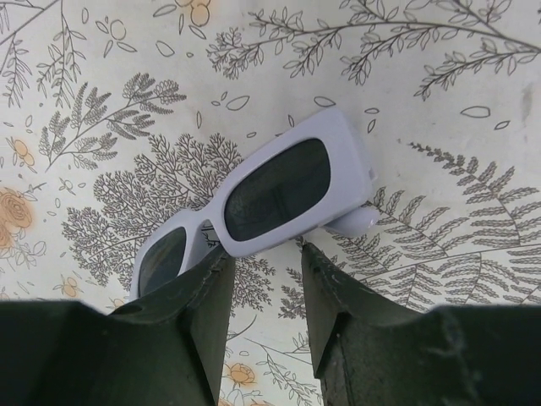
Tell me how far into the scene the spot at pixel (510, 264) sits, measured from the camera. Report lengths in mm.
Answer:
126 mm.
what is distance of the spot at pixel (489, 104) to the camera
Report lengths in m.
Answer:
0.107 m.
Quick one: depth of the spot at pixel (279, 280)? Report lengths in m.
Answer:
0.168 m.
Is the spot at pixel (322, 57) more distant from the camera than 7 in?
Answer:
No.
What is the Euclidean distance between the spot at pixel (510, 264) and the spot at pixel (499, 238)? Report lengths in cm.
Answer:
1.2 cm.
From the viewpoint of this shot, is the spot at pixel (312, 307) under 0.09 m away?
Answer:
No.
